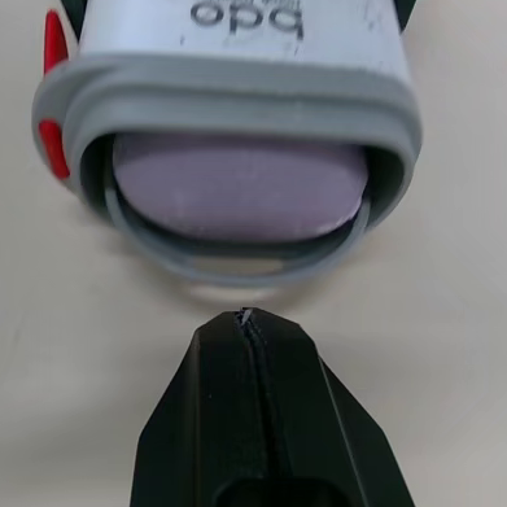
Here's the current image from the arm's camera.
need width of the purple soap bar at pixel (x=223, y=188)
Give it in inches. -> 0.8
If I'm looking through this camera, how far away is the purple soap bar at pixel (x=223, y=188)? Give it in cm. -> 9.8
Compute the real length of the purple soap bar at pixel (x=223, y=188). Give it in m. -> 0.049
